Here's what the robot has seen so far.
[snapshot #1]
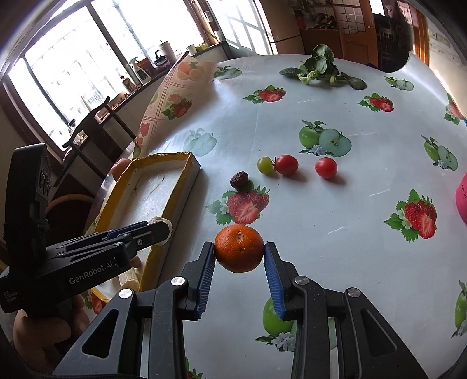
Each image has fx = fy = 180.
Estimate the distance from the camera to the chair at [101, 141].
35.8 inches

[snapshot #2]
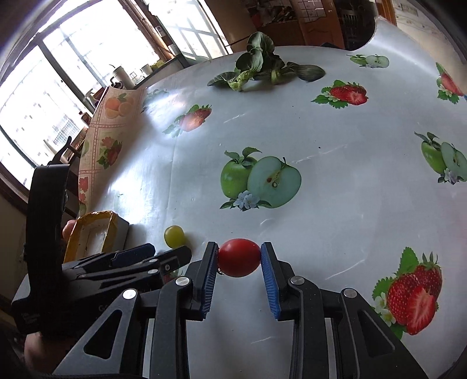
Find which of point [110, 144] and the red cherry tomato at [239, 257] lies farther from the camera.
Point [110, 144]

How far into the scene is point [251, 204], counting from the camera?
7.3 inches

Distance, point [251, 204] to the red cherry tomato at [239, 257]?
3.3 inches

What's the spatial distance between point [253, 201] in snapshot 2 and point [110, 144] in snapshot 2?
16.8 inches

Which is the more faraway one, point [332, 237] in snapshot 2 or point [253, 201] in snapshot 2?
Point [253, 201] in snapshot 2

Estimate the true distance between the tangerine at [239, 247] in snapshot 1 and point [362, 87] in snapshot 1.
17.9 inches

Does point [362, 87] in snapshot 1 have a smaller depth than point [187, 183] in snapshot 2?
No

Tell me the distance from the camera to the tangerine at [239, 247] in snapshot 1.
4.5 inches

